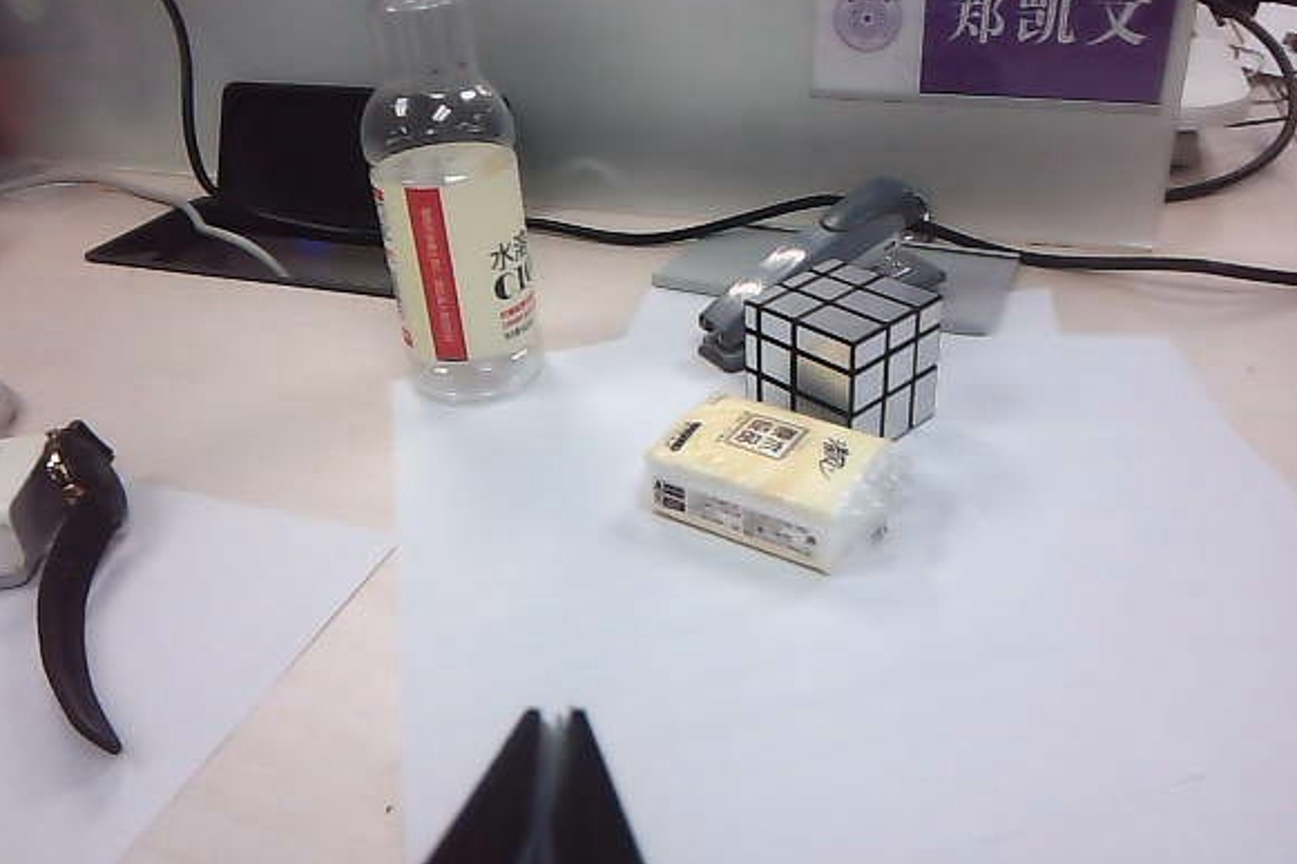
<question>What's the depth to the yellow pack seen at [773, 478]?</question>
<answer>About 0.357 meters from the camera.</answer>
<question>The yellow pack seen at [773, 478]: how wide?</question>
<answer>0.055 meters or so.</answer>
